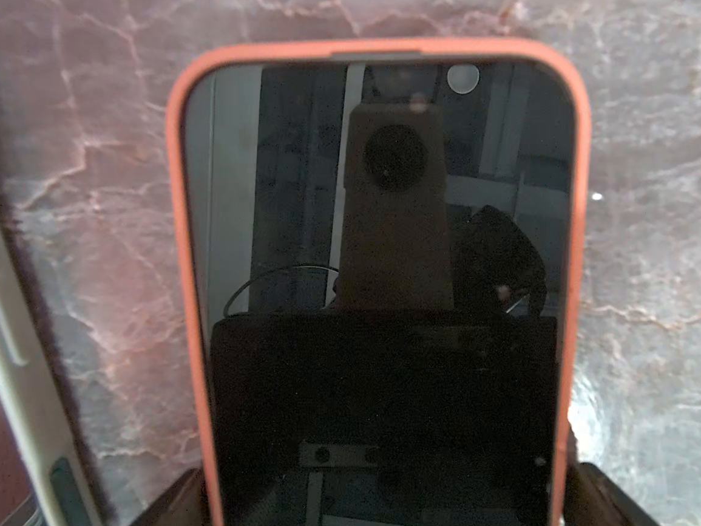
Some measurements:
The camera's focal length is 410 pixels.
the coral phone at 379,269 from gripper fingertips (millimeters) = 51
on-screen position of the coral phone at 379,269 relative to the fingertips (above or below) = above
